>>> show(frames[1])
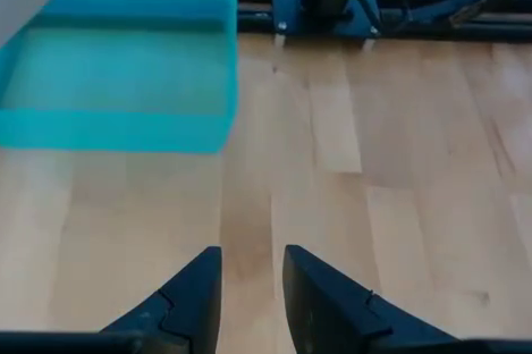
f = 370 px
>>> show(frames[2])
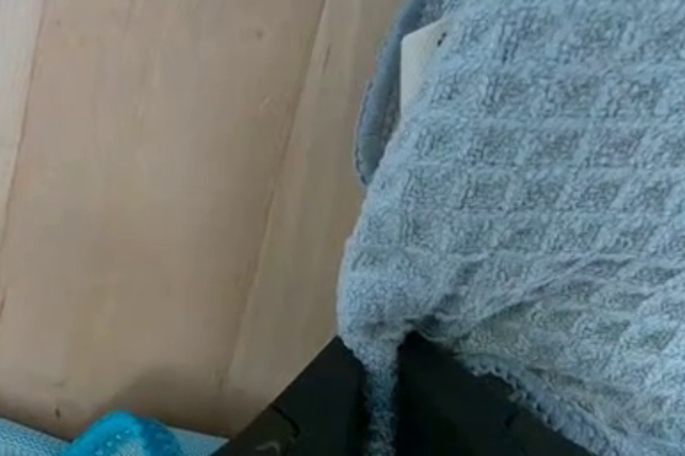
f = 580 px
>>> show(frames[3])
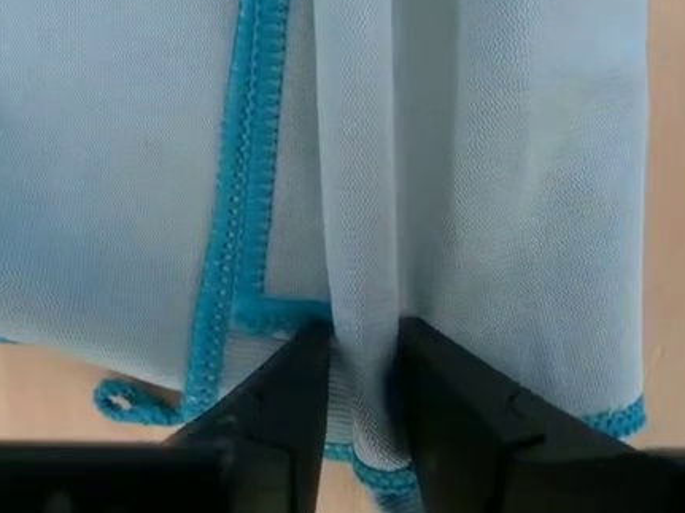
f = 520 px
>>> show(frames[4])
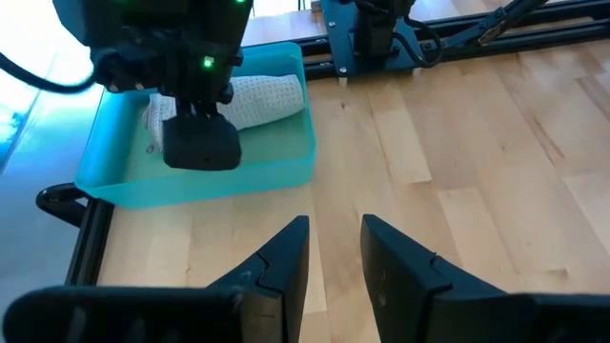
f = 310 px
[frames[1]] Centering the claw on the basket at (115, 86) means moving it 12 centimeters left and 3 centimeters up.
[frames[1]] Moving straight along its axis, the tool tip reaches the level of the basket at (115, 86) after 31 centimeters.
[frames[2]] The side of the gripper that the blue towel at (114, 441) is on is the left.
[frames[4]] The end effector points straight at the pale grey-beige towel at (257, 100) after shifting 7 centimeters left and 1 centimeter up.
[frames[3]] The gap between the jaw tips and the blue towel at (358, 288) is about 2 centimeters.
